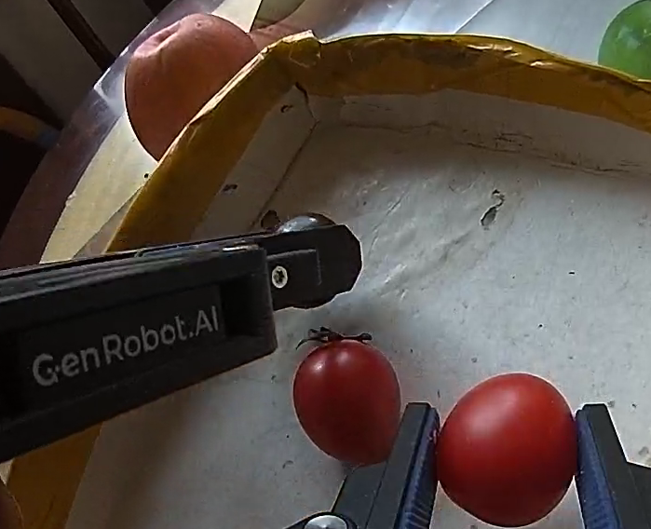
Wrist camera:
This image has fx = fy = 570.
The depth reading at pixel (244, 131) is 8.3 inches.
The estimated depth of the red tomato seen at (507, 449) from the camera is 3.9 inches.
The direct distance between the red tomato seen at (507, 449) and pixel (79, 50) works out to 45.2 inches.
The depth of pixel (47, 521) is 7.0 inches.
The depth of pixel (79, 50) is 39.7 inches.
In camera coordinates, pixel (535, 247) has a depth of 6.4 inches.
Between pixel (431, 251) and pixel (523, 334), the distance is 1.7 inches.
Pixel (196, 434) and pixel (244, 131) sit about 4.3 inches from each other.
